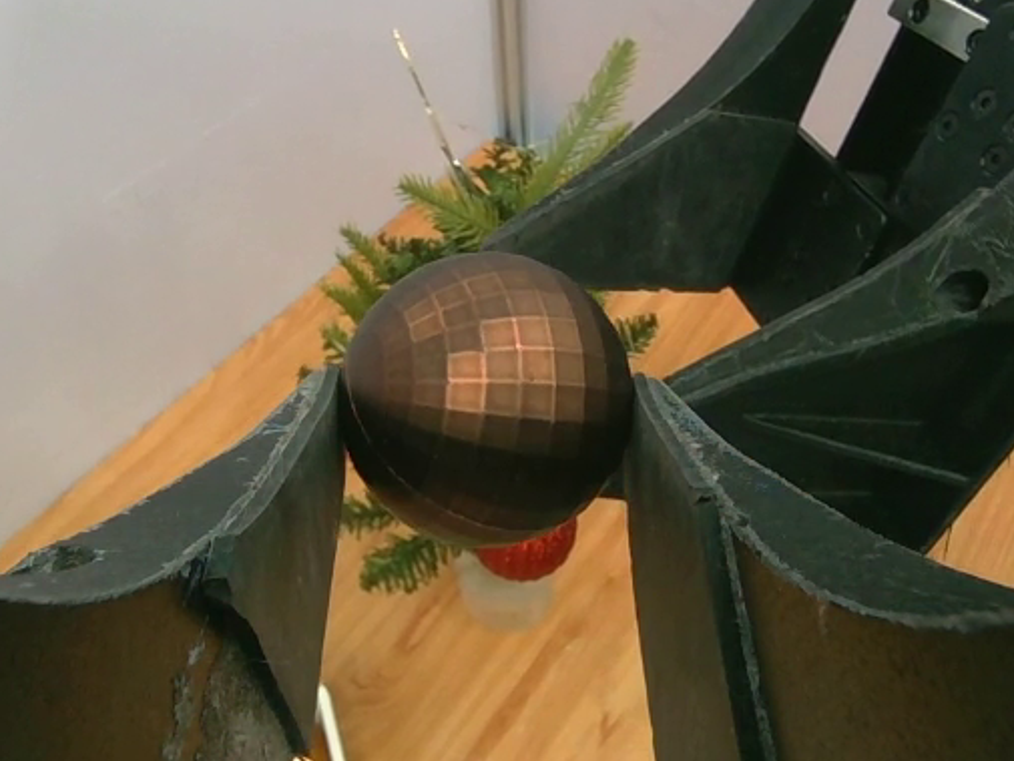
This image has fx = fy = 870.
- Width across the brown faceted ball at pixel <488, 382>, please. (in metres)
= 0.043
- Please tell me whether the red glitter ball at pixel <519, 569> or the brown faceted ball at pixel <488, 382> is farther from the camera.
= red glitter ball
